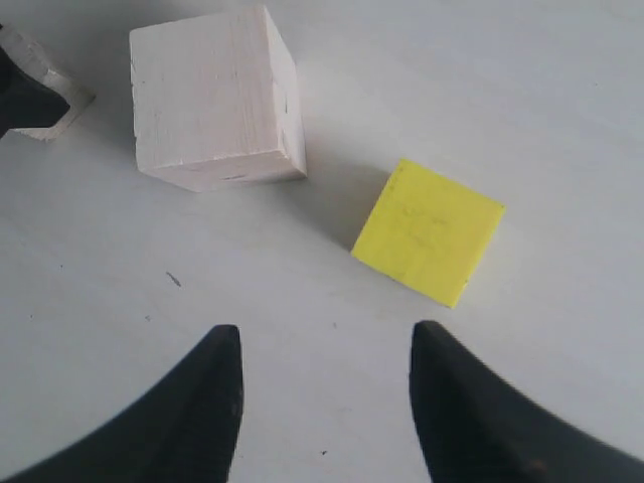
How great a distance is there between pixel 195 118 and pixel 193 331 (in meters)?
0.152

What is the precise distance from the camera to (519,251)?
1.006 feet

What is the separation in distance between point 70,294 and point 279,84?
219mm

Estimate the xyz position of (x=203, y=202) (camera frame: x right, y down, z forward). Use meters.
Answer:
(-0.081, -0.014, 0.347)

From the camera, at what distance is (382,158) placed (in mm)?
327

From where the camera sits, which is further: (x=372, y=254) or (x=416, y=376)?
(x=372, y=254)

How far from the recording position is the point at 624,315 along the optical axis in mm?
293

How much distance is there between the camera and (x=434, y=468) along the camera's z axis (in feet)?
0.333

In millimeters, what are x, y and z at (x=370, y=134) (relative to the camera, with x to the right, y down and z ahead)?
(34, -59, 330)

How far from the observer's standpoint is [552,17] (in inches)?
12.43

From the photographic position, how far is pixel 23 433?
1.173ft

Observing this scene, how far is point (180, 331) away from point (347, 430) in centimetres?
12.9

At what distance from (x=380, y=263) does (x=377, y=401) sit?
0.346 feet

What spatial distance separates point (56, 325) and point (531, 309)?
0.323 metres

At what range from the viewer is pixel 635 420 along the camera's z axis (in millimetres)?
287

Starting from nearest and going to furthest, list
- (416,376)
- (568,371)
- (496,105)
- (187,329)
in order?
(416,376), (568,371), (496,105), (187,329)

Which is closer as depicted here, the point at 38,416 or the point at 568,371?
the point at 568,371

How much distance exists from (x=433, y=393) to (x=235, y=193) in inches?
10.36

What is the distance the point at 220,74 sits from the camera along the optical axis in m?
0.265

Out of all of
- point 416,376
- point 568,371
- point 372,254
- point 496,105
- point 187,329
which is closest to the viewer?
point 416,376

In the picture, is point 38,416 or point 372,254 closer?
point 372,254

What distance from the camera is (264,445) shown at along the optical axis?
325 mm

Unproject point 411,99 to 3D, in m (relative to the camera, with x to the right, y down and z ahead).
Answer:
(0.060, -0.081, 0.327)
